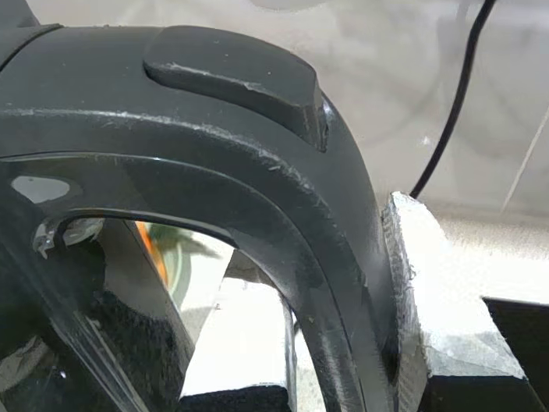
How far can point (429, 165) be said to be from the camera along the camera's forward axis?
0.431 m

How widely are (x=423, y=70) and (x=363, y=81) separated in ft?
0.148

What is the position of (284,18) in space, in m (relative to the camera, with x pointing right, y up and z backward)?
(0.007, 0.134, -0.372)

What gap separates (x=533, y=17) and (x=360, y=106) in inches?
5.26

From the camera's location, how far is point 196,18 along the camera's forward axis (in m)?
0.381

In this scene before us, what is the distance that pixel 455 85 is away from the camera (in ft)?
1.266

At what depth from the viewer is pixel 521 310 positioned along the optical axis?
0.449m

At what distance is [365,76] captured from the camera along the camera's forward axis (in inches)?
15.47

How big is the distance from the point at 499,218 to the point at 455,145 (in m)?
0.100

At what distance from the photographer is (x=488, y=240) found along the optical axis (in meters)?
0.481

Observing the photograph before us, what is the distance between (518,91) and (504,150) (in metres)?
0.055

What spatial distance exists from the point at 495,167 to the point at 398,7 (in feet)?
0.542

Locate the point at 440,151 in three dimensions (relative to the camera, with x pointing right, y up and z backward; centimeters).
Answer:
(13.8, 4.5, -42.0)

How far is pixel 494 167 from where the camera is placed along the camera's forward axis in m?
0.432

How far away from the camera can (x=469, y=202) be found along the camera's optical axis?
1.513 feet

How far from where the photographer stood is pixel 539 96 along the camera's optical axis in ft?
1.256

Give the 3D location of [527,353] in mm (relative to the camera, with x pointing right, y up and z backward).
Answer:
(215, -126, -415)

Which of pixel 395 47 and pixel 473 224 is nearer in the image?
pixel 395 47
